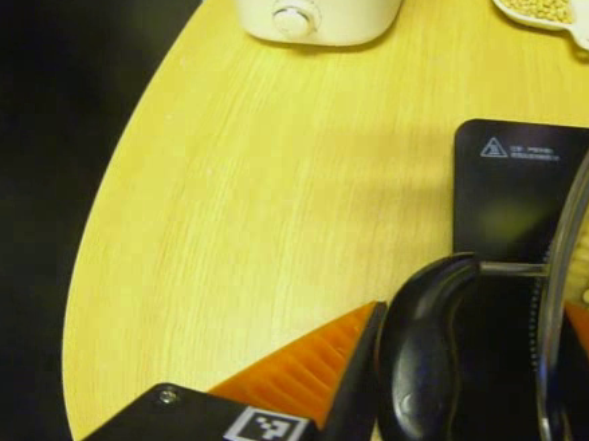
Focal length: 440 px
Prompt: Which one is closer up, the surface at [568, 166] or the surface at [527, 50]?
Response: surface at [568, 166]

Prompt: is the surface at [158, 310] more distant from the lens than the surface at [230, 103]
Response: No

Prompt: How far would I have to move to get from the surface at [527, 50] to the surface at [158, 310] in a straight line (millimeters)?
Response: 326

